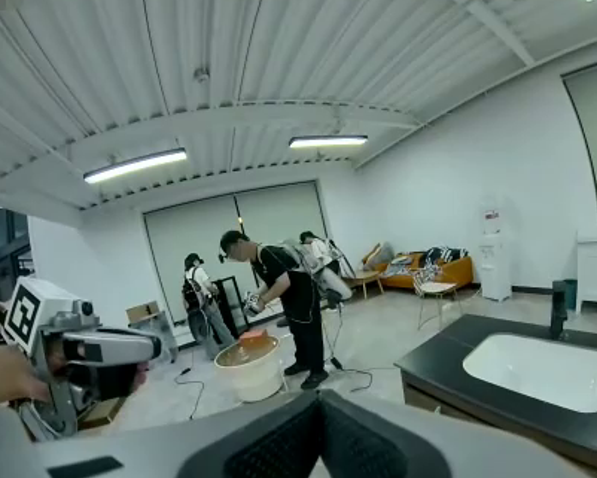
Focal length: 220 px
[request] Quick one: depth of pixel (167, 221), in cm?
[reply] about 416.5 cm
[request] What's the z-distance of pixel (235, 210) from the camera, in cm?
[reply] about 458.0 cm
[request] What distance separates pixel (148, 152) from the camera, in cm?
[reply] about 278.2 cm
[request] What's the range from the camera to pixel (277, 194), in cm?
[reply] about 484.9 cm
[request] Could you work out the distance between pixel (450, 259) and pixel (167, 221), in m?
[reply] about 5.076 m
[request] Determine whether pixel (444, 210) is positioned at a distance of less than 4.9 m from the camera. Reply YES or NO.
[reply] YES
